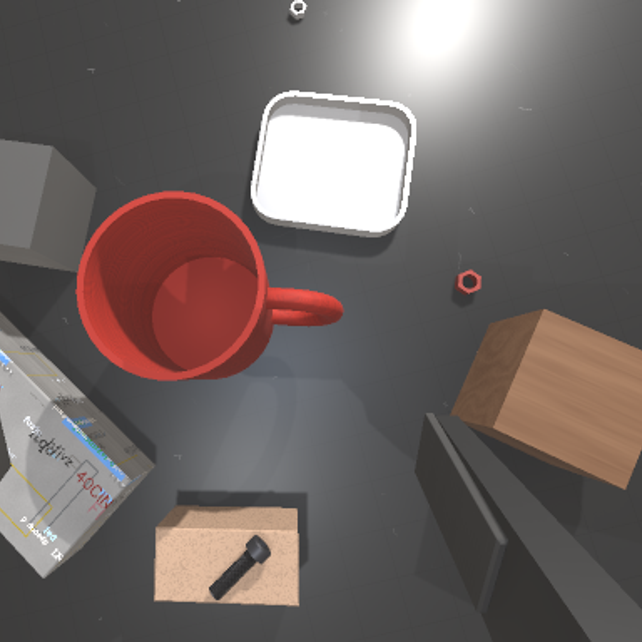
What lateral correction lines the TCP up with the mug at 184,290? Use centimetres. -> 3.7 left
How far to the left or right of where the gripper is pointing is the box at 37,418? Use centimetres. -> 10.9 left
Can you confirm the tray at 333,163 lies to the right of the end effector? True or false? -> true
